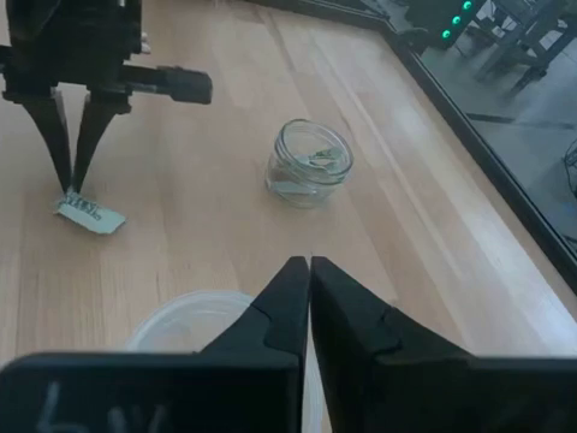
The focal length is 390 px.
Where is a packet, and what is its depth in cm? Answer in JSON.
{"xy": [91, 217], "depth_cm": 27.9}
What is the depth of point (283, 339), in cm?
6.2
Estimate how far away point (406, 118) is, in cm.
53.8
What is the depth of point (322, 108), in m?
0.479
